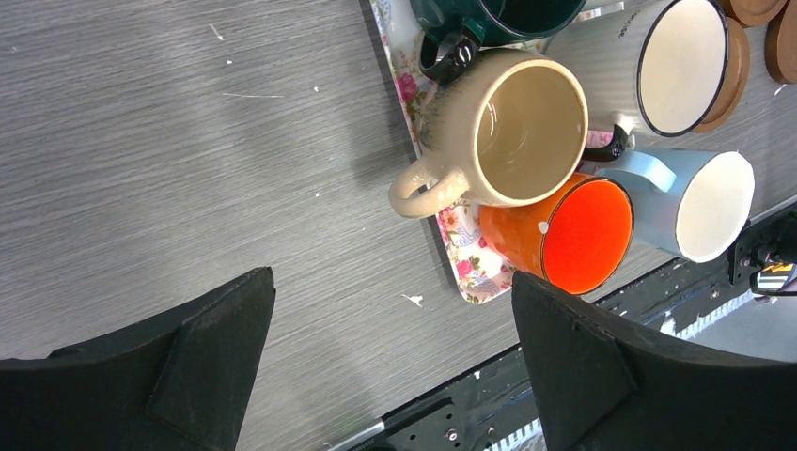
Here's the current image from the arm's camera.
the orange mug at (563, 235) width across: 9.4 centimeters.
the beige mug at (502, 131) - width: 10.5 centimeters.
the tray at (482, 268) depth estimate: 36.8 centimeters.
